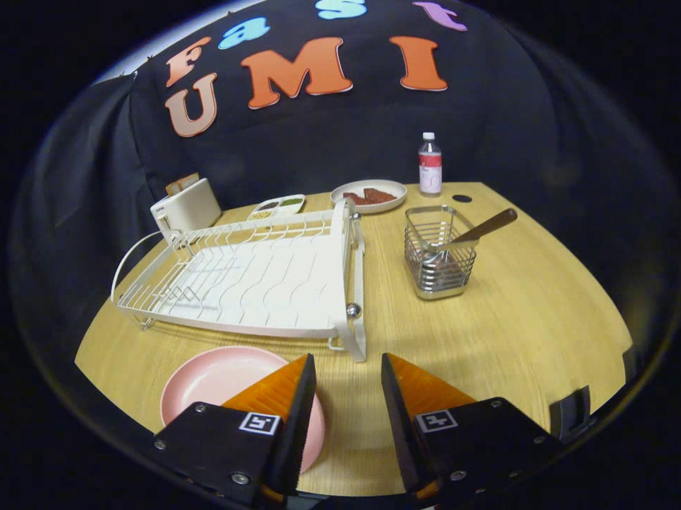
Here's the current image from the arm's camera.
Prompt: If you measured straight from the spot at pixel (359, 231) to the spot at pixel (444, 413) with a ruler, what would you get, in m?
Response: 0.335 meters

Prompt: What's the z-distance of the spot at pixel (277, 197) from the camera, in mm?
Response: 780 millimeters

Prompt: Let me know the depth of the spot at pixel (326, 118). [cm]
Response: 58.3 centimeters

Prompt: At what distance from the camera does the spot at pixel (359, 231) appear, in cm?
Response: 37.7 centimeters

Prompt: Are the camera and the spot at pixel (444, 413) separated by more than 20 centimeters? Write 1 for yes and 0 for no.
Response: 0

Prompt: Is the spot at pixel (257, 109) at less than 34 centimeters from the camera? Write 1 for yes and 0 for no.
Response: 0

